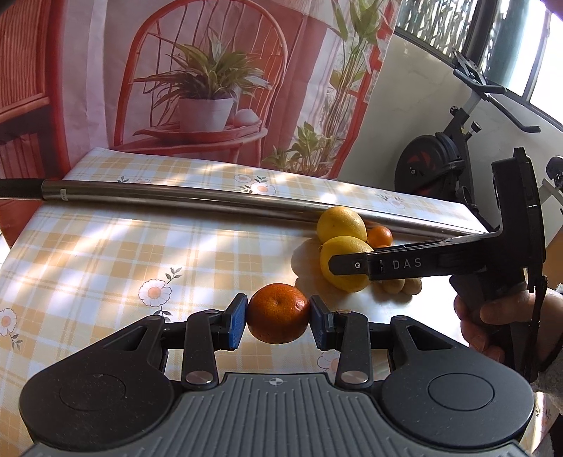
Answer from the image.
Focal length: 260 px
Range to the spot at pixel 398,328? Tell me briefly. Looks like 8.4 centimetres.
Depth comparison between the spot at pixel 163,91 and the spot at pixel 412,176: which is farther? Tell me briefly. The spot at pixel 412,176 is farther.
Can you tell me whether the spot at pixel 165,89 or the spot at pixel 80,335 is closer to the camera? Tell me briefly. Should be the spot at pixel 80,335.
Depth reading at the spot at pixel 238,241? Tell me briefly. About 29.8 centimetres from the camera.
